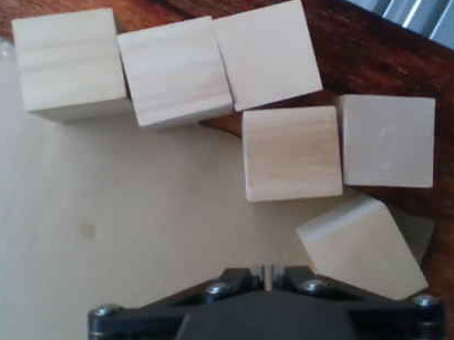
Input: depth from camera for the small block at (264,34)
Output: 12.6 inches
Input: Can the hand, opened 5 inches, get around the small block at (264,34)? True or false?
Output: True
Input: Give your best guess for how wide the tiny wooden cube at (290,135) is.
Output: 2.4 inches
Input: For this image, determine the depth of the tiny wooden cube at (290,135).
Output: 12.6 inches
